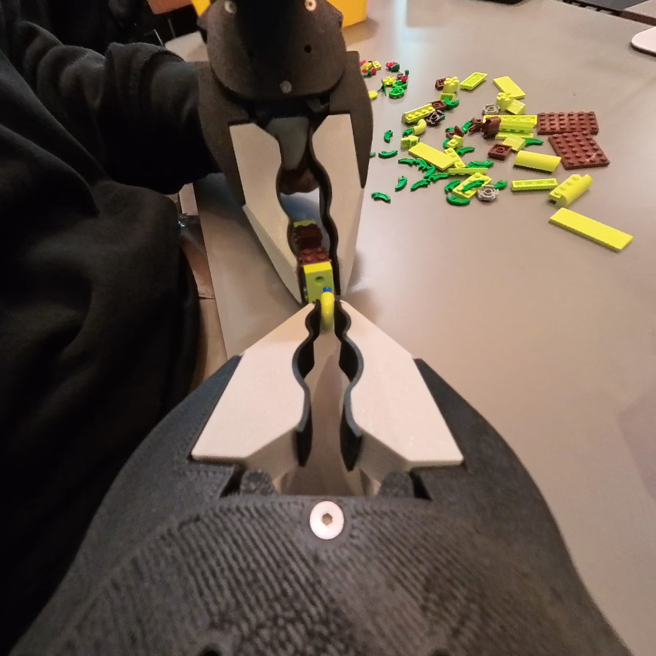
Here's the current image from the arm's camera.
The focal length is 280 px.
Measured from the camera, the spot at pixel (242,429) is 70 mm away.
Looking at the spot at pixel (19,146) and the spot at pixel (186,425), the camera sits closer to the spot at pixel (186,425).
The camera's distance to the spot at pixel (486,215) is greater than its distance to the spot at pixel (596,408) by 78 mm.
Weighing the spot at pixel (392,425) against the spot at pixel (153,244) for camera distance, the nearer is the spot at pixel (392,425).
